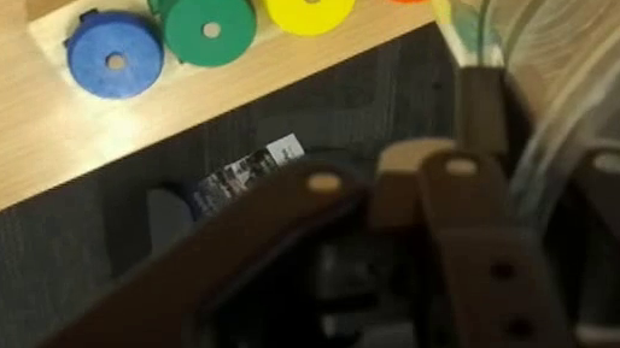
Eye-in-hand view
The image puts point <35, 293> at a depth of one hundred nineteen centimetres.
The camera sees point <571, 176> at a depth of thirteen centimetres.
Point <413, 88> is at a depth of one hundred thirteen centimetres.
